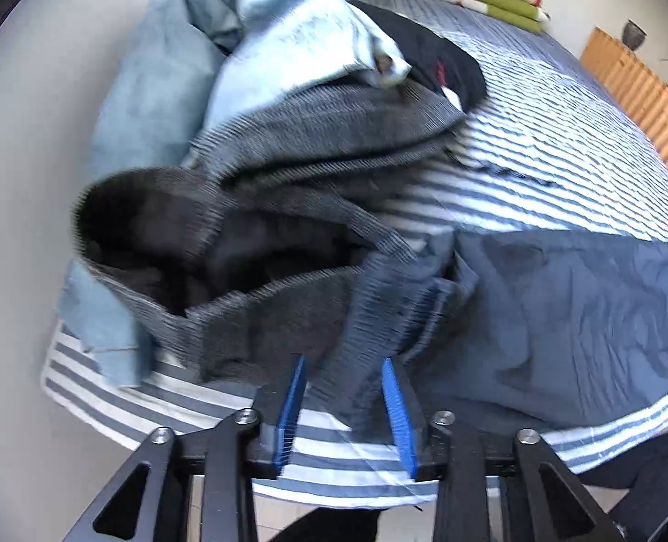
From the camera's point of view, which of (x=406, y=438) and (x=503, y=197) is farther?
(x=503, y=197)

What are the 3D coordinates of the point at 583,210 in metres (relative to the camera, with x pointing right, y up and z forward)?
(0.368, 0.097, 0.302)

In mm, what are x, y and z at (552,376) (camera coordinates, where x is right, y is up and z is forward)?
(217, -103, 212)

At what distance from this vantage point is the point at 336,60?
7.12 inches

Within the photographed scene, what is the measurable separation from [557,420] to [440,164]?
31.6cm

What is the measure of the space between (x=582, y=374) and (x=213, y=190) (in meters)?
0.377

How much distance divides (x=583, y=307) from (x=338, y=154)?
1.005ft

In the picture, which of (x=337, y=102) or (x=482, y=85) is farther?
(x=482, y=85)

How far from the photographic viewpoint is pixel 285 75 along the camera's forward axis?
0.194 metres

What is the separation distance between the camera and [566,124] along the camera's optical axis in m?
0.376

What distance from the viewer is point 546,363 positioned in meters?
0.218

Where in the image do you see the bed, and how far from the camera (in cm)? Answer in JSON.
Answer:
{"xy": [553, 163], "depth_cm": 32.8}

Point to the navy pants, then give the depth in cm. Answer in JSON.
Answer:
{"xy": [567, 321], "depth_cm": 23.2}

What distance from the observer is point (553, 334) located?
0.229 metres

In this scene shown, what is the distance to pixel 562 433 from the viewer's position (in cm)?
19.1

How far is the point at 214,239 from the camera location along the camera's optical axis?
18.2 cm

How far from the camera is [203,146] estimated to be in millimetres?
161

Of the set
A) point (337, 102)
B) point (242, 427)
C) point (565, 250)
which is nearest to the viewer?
point (242, 427)

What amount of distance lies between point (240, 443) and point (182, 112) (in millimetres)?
304
